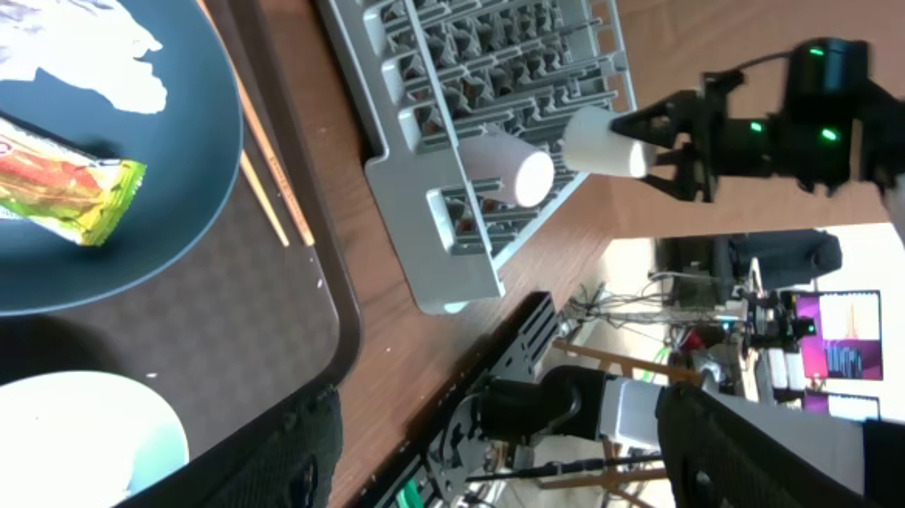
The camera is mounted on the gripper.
The white cup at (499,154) or the wrapper: which is closer to the fingertips of the gripper? The wrapper.
Moving the plate at (58,274) toward the wrapper: up or down, as seen in the picture? Up.
The plate at (58,274) stays put; if you carried the white cup there, would you move it right or left across the image? Left.
Is the plate at (58,274) a place that the white cup reaches by moving closer to the camera or farther from the camera? Closer.
